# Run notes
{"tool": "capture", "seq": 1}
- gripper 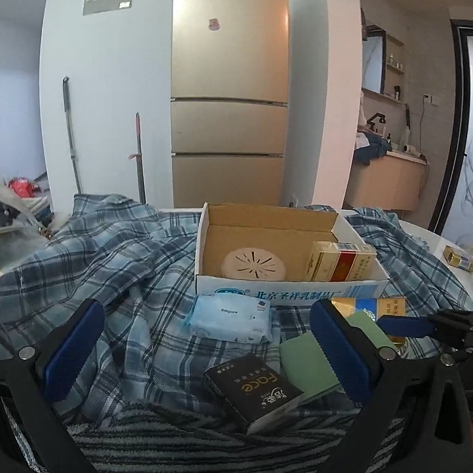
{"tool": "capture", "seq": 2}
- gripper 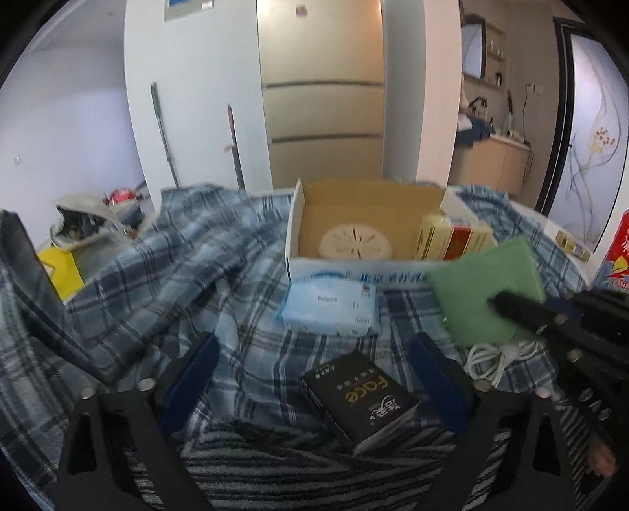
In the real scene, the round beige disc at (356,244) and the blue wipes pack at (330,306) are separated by 9.8 centimetres, point to point.
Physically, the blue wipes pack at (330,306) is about 7.1 centimetres in length.
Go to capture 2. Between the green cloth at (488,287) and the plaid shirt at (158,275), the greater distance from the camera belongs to the plaid shirt.
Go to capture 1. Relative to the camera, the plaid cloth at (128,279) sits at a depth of 25.9 centimetres.
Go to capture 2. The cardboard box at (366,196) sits 35.3 centimetres from the camera.
